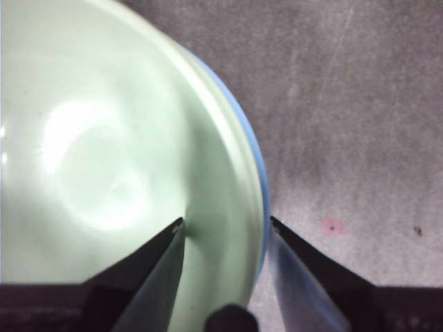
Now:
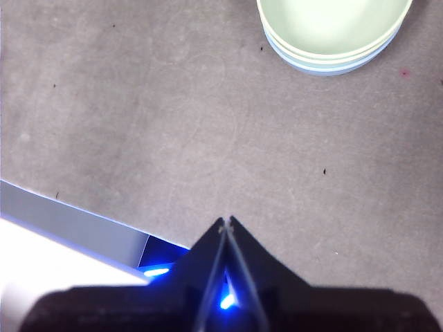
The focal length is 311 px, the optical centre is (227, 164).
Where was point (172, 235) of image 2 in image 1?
out of view
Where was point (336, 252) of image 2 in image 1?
out of view
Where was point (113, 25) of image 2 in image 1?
out of view
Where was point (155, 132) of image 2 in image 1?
out of view
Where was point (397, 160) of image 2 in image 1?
out of view
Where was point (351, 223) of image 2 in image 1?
out of view
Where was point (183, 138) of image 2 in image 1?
out of view
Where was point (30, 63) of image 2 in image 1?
out of view
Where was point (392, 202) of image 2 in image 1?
out of view
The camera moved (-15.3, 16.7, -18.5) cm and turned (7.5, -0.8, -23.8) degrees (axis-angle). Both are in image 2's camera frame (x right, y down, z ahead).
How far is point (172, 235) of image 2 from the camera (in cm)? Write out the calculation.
Same point in image 1: out of view, so can't triangulate
Estimated depth ≈ 38.0 cm
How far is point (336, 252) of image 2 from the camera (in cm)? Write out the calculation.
Same point in image 1: out of view, so can't triangulate
Estimated depth ≈ 33.0 cm
